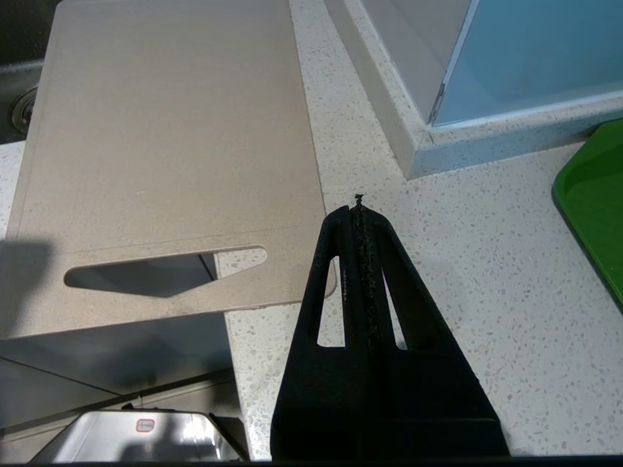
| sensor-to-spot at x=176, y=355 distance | 31.8 in |
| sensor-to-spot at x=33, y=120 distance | 15.1 in |
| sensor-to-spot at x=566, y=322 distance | 12.0 in |
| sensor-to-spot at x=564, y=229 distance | 13.4 in |
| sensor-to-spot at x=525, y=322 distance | 12.0 in |
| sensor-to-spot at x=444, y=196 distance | 13.8 in |
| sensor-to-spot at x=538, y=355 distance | 11.6 in |
